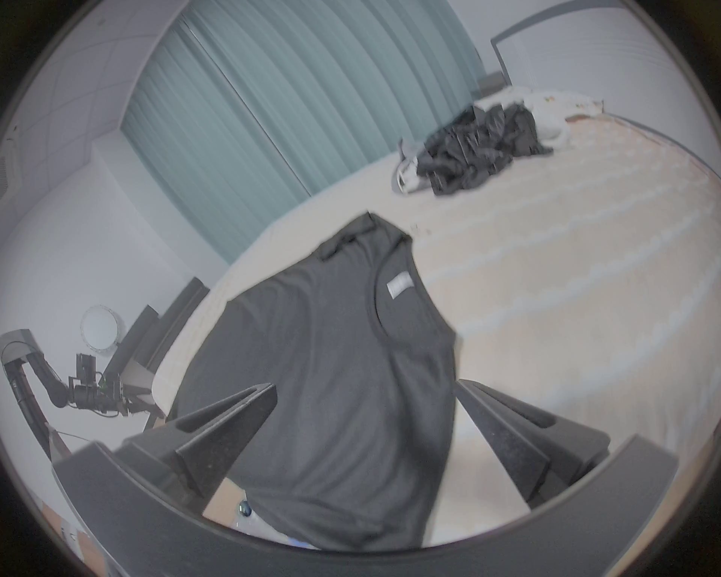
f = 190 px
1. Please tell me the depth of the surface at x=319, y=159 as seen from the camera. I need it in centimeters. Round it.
141 centimeters
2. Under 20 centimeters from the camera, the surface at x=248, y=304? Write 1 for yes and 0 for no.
0
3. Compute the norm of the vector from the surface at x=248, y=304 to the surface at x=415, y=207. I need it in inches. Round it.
18 inches
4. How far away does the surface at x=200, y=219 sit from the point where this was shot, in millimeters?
1931 millimeters
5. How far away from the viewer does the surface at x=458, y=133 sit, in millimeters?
313 millimeters
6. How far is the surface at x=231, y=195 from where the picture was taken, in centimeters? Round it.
168 centimeters
